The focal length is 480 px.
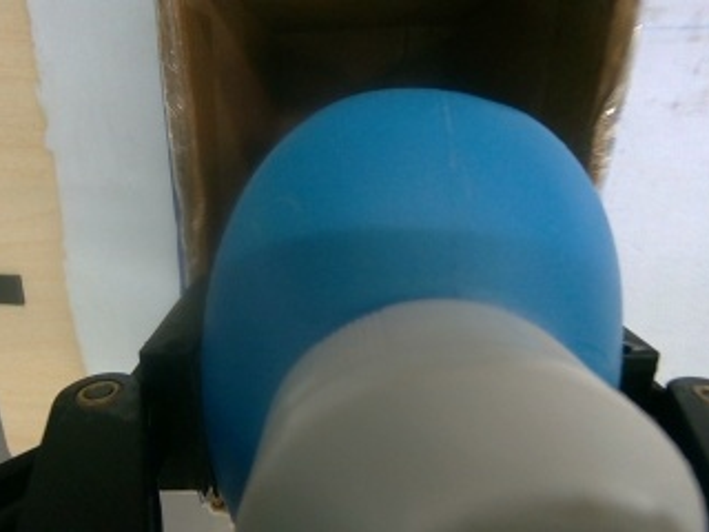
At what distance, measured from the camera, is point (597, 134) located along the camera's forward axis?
0.362ft

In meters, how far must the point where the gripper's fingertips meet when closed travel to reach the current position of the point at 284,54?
0.186

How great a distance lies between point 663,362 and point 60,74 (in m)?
0.398

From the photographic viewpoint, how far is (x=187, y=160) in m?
0.111

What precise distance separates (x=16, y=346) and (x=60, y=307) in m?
0.049

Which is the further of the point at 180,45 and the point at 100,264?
the point at 100,264

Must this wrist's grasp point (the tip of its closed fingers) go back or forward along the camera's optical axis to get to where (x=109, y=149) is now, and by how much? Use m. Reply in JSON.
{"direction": "forward", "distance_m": 0.157}

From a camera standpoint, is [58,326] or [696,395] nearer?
[696,395]

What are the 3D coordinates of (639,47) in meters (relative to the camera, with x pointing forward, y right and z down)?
(0.258, 0.147, -0.113)

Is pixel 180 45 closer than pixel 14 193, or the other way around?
pixel 180 45

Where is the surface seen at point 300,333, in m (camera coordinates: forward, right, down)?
(0.080, -0.009, 0.011)

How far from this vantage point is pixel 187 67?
0.348 feet

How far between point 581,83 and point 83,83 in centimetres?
25.9

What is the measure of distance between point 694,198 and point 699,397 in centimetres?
24.7

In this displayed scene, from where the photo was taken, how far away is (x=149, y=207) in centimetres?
28.1

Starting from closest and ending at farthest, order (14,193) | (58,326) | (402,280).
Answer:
(402,280) < (14,193) < (58,326)

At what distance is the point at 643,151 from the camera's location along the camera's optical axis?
0.273 m

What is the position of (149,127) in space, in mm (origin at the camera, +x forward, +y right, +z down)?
(267, -117, -79)

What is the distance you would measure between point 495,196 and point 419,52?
196 millimetres

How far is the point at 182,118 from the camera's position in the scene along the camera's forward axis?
0.353 ft

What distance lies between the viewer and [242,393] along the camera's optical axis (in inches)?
3.28

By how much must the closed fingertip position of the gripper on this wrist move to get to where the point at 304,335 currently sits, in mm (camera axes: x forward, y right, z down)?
(-35, -11, 4)

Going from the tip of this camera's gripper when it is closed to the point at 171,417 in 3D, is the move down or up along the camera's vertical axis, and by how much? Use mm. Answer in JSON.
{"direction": "down", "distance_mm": 21}

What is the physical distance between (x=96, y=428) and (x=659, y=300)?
0.317 metres

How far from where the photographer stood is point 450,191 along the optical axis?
82mm

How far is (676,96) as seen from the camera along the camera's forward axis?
265 mm

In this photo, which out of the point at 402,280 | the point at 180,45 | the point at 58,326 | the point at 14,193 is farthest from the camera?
the point at 58,326
